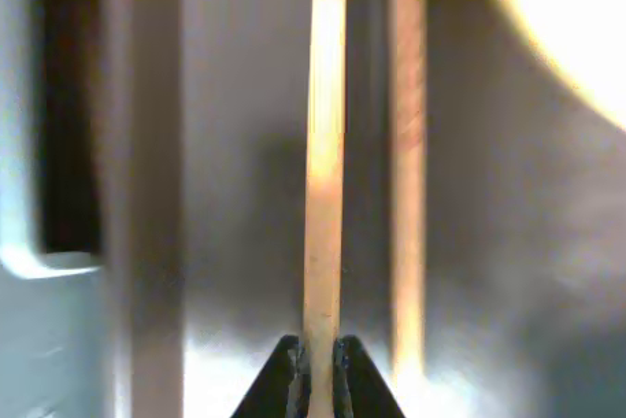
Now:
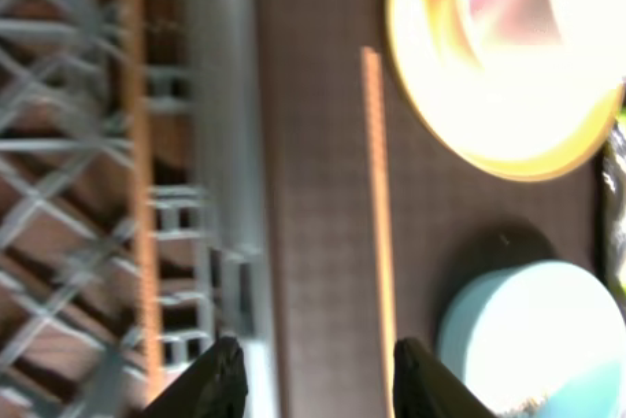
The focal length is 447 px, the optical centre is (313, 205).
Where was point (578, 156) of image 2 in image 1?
out of view
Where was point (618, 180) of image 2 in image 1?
out of view
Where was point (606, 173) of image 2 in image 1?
out of view
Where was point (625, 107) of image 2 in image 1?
out of view
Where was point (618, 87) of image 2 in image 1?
out of view
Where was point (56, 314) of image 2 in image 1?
out of view
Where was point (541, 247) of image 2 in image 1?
out of view
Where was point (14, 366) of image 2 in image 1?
out of view
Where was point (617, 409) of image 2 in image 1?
out of view
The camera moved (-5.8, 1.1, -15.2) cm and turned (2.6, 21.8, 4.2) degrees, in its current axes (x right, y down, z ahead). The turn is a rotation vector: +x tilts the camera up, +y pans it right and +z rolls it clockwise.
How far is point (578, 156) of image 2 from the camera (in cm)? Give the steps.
In image 1: out of view, so can't triangulate
Depth: about 29.7 cm
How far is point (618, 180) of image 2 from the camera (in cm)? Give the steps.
In image 1: out of view, so can't triangulate
Depth: about 30.8 cm
